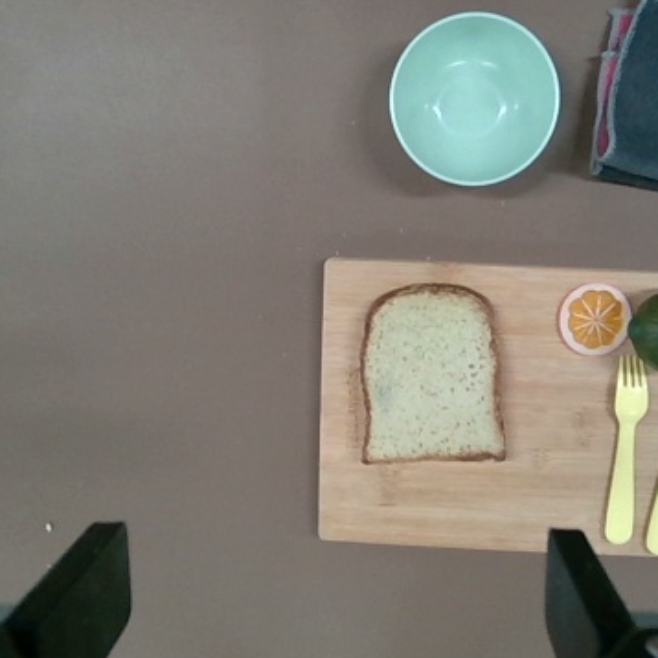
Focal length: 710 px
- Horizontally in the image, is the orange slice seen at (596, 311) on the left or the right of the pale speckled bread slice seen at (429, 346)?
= right
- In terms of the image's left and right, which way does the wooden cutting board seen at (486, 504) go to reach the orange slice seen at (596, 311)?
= right
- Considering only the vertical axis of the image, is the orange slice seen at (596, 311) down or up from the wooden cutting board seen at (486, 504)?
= up
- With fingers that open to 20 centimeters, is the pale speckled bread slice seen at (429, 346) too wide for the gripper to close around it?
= Nope.
